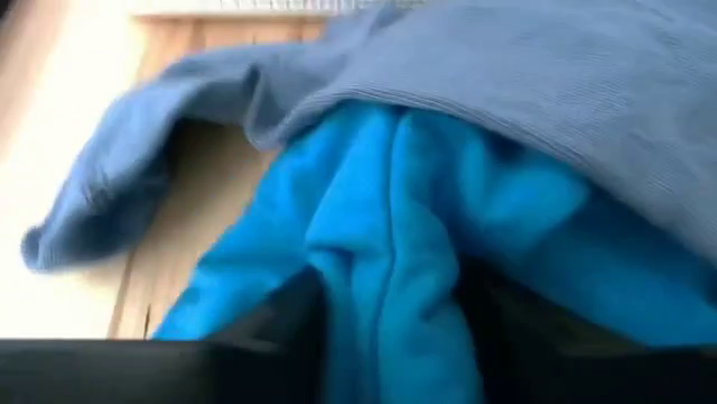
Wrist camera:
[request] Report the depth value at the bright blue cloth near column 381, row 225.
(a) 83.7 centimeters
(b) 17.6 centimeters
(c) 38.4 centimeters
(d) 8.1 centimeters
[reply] d
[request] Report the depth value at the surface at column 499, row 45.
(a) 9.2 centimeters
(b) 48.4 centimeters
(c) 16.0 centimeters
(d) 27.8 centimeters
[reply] a
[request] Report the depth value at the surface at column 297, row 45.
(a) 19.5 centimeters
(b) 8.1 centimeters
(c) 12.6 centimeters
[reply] c
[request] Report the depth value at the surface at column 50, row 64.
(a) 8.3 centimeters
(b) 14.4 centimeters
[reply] b
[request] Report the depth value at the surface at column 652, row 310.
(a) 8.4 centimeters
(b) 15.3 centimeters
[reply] a
